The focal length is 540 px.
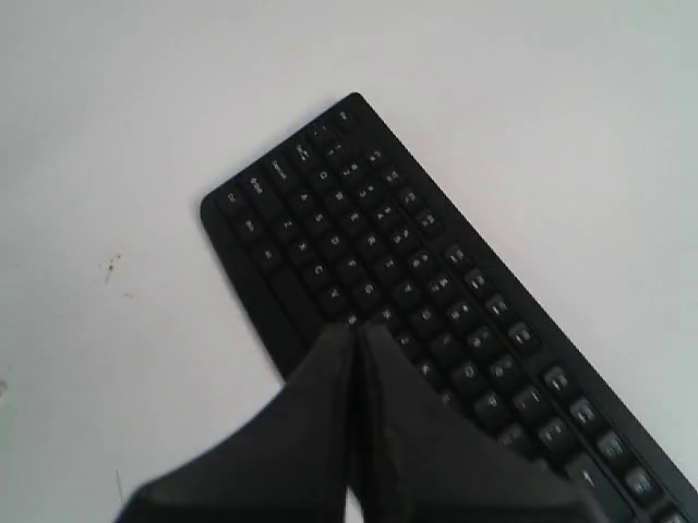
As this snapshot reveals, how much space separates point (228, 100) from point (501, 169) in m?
0.204

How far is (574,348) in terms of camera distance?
29.3 centimetres

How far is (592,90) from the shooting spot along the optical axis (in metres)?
0.366

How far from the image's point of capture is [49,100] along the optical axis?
430mm

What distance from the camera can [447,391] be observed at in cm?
29.5

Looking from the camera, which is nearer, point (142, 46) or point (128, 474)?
point (128, 474)

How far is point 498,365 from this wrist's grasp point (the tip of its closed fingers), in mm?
195

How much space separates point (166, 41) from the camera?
1.410ft

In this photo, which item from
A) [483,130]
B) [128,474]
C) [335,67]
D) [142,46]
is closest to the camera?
[128,474]

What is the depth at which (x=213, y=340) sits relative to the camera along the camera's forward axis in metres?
0.344

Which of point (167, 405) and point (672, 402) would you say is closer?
point (672, 402)

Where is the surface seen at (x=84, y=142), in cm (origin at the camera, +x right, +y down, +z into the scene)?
(-20.0, -7.4, 41.1)

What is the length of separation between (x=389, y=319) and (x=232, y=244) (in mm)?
116

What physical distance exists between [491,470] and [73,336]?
0.361 meters

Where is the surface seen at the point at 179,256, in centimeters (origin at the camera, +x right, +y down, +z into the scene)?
(-11.5, 1.2, 36.7)

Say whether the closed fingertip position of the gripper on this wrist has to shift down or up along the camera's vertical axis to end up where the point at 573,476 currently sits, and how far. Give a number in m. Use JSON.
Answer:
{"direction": "down", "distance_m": 0.086}

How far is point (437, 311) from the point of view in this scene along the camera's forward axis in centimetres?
31.1

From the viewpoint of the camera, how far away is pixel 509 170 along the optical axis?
35.4 cm

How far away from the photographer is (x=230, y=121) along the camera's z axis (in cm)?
39.6

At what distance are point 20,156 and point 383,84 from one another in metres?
0.282

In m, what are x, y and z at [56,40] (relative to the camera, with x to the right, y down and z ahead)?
(-0.242, -0.165, 0.449)

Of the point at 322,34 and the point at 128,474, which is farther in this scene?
the point at 322,34

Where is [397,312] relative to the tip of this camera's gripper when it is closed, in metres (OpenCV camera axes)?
(0.027, 0.009, 0.195)

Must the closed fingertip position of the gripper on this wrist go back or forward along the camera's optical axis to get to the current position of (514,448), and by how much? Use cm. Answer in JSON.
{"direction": "forward", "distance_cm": 16.2}

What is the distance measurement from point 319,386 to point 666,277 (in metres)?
0.304

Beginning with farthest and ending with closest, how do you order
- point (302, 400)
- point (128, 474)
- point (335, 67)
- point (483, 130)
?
point (335, 67) > point (483, 130) > point (128, 474) > point (302, 400)
